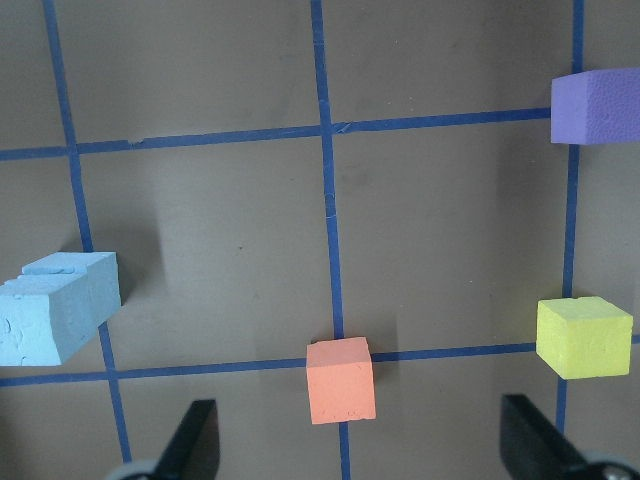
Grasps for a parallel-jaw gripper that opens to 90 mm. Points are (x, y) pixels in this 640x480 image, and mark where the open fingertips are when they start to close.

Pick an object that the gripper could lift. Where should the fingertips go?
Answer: [[299, 380], [381, 374]]

